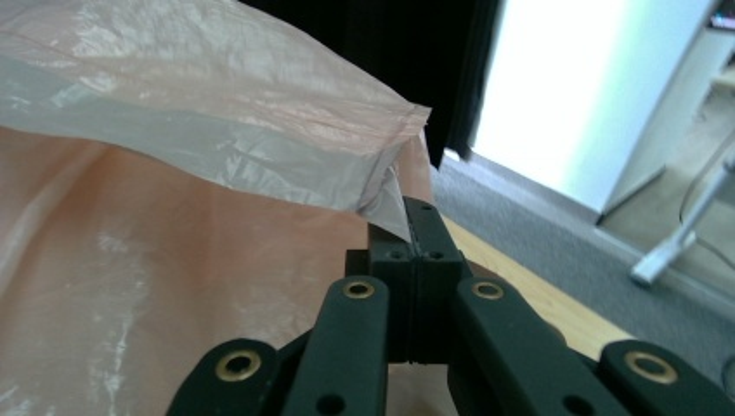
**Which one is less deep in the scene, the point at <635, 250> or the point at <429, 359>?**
The point at <429, 359> is the nearer one.

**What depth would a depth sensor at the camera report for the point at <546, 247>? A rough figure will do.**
1.52 metres from the camera.

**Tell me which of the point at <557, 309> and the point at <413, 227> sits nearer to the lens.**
The point at <413, 227> is closest.

